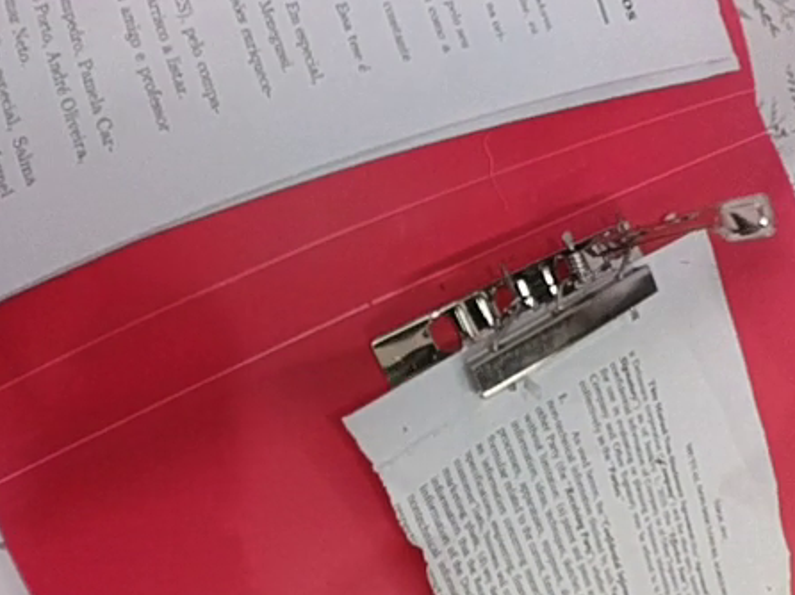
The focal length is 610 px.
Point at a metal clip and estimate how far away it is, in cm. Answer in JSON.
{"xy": [514, 325], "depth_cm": 17.2}
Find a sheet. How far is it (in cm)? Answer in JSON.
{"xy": [612, 478], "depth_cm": 19.4}
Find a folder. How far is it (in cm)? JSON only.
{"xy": [145, 407], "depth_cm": 13.5}
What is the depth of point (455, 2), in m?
0.162
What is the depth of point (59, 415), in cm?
12.5
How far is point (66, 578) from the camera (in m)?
0.125
